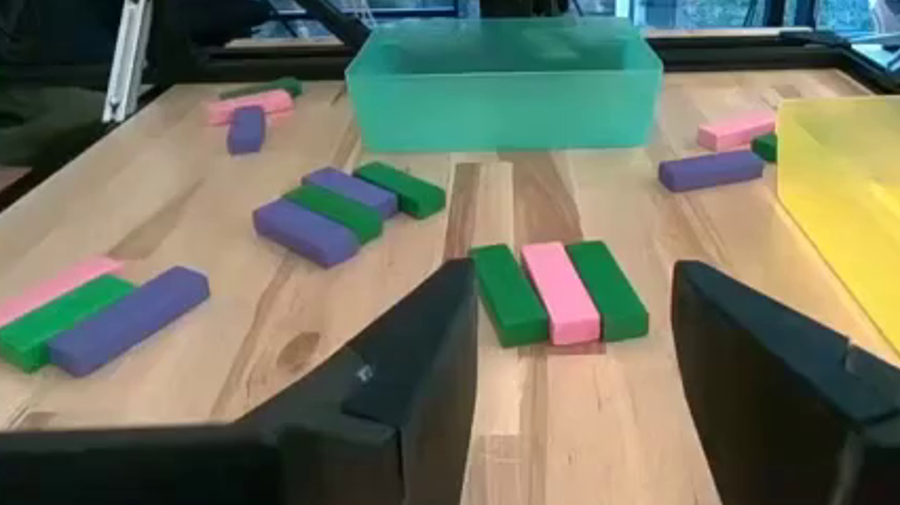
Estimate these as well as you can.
If this photo were rotated 360 degrees, which side would the blue block at <125, 324> be on, right or left?
left
To protect a centred gripper from the blue block at <125, 324>, on which side should a bumper pad go, left or right?
left
